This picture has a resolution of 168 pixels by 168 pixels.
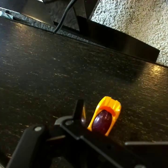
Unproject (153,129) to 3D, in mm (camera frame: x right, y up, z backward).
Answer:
(95, -63, -228)

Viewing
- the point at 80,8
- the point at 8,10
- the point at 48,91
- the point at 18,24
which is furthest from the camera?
the point at 8,10

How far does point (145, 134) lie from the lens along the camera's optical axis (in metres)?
0.23

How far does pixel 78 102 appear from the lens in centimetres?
14.9

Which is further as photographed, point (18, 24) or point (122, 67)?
point (18, 24)

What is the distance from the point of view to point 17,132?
248 millimetres

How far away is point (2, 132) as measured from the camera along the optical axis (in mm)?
250

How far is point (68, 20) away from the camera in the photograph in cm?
52.0

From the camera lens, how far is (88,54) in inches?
10.30

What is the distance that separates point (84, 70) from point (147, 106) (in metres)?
0.10

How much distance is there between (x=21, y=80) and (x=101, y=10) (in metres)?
0.60

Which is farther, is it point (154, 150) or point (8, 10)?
point (8, 10)

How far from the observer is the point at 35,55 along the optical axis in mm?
272

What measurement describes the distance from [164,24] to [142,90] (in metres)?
0.58

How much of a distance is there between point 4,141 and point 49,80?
4.07 inches

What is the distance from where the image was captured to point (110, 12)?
74.1 centimetres

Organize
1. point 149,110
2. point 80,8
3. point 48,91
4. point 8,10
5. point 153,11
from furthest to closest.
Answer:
point 153,11
point 8,10
point 80,8
point 48,91
point 149,110

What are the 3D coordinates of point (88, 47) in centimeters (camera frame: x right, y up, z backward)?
(0.7, 5.7, -26.4)

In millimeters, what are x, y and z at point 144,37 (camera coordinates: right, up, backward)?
(251, 195, -696)

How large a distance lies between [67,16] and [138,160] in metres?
0.49

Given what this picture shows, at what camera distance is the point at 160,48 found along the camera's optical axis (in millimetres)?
672

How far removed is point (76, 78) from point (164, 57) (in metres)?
0.54

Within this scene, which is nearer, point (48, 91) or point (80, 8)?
point (48, 91)
